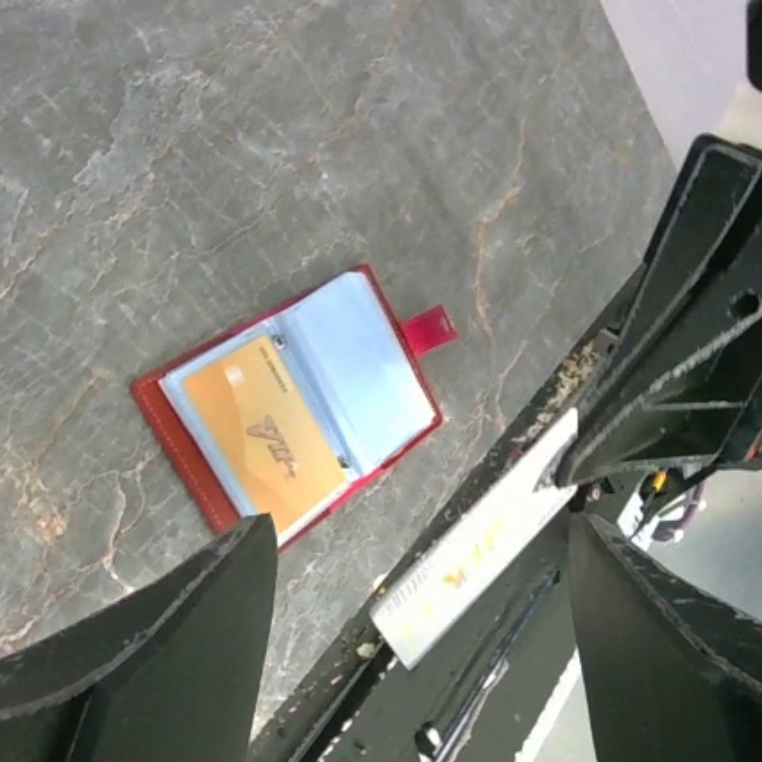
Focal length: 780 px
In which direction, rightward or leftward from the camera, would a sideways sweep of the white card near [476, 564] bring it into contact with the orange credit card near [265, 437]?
leftward

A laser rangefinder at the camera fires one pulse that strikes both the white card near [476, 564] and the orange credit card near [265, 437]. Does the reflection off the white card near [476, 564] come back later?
no

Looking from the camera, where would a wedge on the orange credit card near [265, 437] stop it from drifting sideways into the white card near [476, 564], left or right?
right

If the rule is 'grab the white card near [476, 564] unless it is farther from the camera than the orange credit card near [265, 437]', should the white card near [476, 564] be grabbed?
yes

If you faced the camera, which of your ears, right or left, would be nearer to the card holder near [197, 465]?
right

